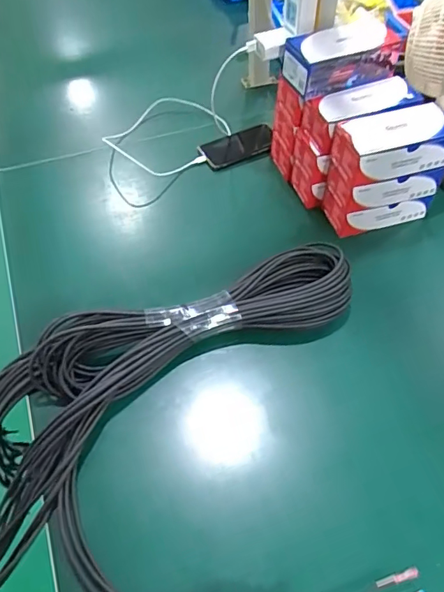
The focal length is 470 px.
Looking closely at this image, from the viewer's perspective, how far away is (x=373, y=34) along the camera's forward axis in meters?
0.73

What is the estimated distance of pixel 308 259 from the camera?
2.365 feet

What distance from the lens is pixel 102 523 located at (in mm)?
560

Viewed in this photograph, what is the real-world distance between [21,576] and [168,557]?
718 mm

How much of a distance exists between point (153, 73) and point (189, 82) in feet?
0.31

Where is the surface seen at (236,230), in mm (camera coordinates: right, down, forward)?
(28, -121, 867)

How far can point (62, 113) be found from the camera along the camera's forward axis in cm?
106.6

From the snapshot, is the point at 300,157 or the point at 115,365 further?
the point at 300,157

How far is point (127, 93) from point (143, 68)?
7.3cm

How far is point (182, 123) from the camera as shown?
38.59 inches

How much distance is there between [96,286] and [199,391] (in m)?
0.32

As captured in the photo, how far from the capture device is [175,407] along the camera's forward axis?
0.65 m

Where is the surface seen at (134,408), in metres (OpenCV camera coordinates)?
(-0.119, 0.153, 0.640)

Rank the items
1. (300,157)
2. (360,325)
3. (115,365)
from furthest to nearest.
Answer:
(300,157) → (360,325) → (115,365)

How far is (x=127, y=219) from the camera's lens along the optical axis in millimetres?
860

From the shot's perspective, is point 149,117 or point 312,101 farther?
point 149,117

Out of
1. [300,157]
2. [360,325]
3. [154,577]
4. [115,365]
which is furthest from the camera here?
[300,157]

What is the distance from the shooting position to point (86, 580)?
51.8 cm

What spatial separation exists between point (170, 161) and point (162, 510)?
2.027ft

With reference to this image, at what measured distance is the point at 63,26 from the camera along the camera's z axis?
200.3 centimetres

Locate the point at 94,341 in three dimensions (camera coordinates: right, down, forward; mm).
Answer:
(-174, 62, 640)

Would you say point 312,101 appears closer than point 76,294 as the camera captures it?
Yes

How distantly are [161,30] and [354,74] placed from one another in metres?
0.79
